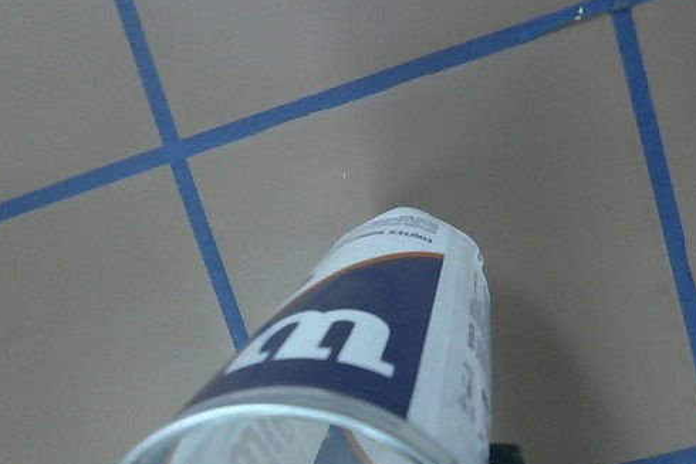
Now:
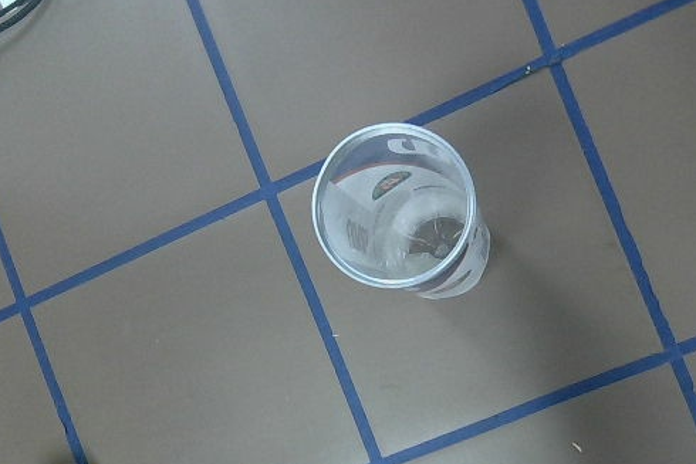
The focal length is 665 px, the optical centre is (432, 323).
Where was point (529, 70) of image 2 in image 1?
[580, 14]
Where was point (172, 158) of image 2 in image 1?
[30, 84]
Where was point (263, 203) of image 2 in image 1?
[166, 169]
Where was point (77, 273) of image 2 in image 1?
out of view
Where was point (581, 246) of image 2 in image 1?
[621, 288]
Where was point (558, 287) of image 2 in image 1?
[582, 342]
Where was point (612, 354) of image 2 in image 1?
[643, 439]
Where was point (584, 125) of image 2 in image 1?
[651, 112]
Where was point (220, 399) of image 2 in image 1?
[98, 438]
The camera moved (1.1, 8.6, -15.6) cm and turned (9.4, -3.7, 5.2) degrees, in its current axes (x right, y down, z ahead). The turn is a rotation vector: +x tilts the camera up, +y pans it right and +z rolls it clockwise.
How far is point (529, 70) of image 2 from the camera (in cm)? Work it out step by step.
In image 1: (580, 14)
Lens distortion: small
Without the rotation = (580, 14) rotated by (-9.4, 3.7, -5.2) degrees = (593, 122)
Parallax in x = 593 - 529 = 64 px
Pixels from centre = 593 - 432 = 161 px
Depth = (focal length × move right - pixels from centre × move ahead) / parallax = (665 × 1.1 - 161 × (-15.6)) / 64 = (731.5 - (-2511.6)) / 64 = 3243.1 / 64 = 50.7 cm
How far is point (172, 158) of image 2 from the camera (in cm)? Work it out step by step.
In image 1: (30, 84)
Lens distortion: small
Without the rotation = (30, 84) rotated by (-9.4, 3.7, -5.2) degrees = (87, 240)
Parallax in x = 87 - 172 = -85 px
Pixels from centre = 87 - 432 = -345 px
Depth = (focal length × move right - pixels from centre × move ahead) / parallax = (665 × 1.1 - (-345) × (-15.6)) / (-85) = (731.5 - 5382) / (-85) = -4650.5 / (-85) = 54.7 cm
